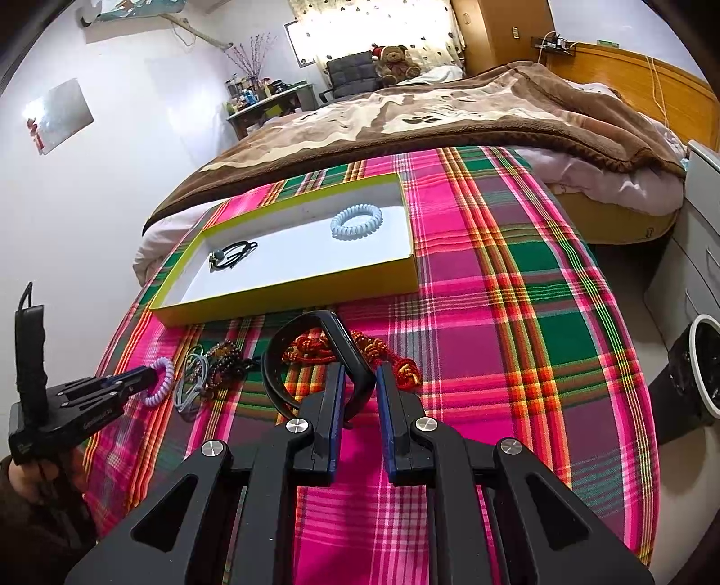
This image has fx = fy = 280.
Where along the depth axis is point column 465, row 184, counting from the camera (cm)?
Estimated at 28.1 centimeters.
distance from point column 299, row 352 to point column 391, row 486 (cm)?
Best guess: 10.6 centimeters.
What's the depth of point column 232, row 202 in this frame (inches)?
Approximately 18.1 inches.
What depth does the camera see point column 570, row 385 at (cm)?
Its depth is about 12.0 centimeters.
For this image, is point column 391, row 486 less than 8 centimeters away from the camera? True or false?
False.
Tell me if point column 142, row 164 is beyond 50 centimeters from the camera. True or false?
True.
